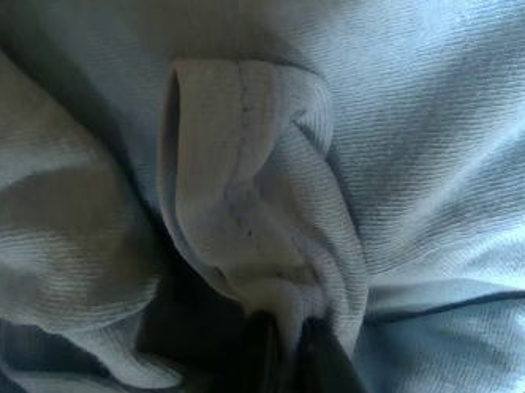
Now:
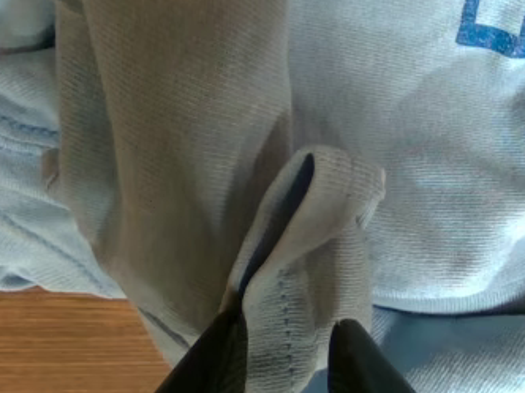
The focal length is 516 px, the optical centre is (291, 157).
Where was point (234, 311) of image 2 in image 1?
on the gripper
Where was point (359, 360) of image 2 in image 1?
on the gripper
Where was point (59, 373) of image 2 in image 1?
out of view
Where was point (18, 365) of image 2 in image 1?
out of view
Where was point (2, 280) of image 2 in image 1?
out of view
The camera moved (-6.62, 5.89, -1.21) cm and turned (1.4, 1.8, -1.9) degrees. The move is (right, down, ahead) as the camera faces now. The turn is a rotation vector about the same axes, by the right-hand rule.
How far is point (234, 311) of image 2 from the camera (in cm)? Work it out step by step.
In image 1: it moves with the camera, so can't triangulate
Estimated depth: about 9.6 cm
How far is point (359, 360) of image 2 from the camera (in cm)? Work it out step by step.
In image 1: it moves with the camera, so can't triangulate
Estimated depth: about 7.4 cm
